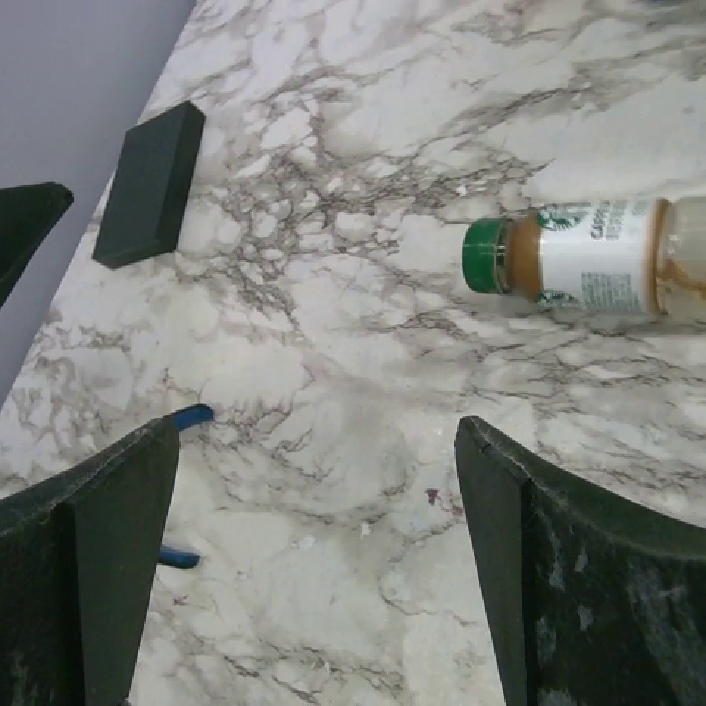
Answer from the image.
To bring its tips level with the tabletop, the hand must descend 18.0 cm.
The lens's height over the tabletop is 29.8 cm.
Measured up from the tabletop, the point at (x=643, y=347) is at 0.0 cm.
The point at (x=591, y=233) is 5.4 cm above the tabletop.
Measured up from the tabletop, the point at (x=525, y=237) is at 5.3 cm.
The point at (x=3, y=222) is 19.5 cm above the tabletop.
